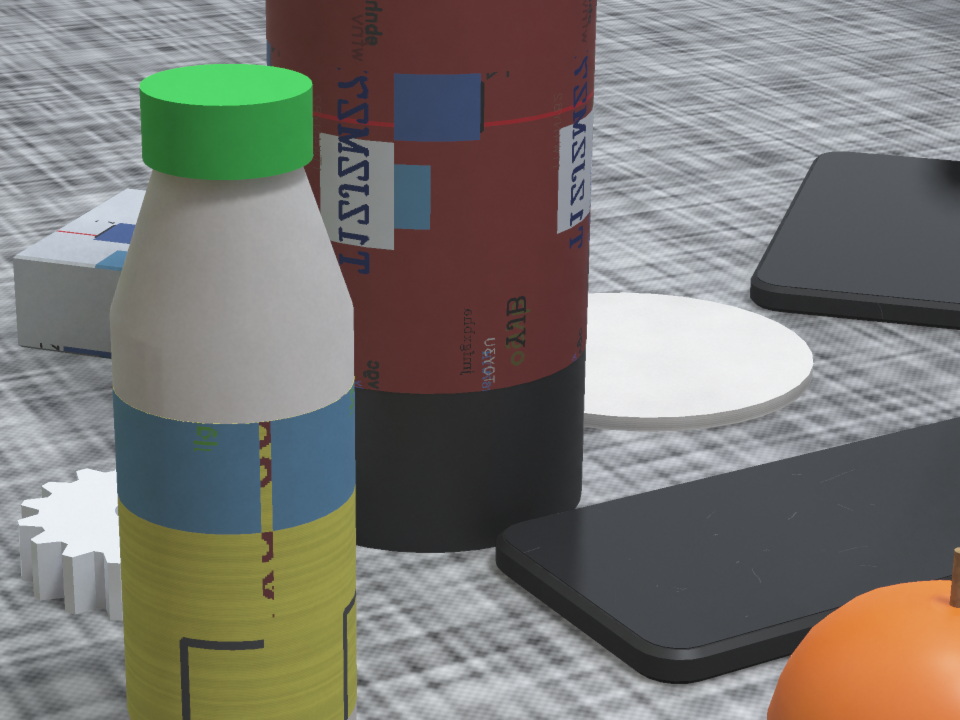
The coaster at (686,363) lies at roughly 65.7 cm from the camera.
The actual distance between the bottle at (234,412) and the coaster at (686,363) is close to 26.8 cm.
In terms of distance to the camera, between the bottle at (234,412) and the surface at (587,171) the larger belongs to the surface at (587,171).
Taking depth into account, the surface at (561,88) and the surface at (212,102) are 14.3 cm apart.
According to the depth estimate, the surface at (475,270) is 52.6 cm from the camera.
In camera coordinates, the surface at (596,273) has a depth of 74.3 cm.
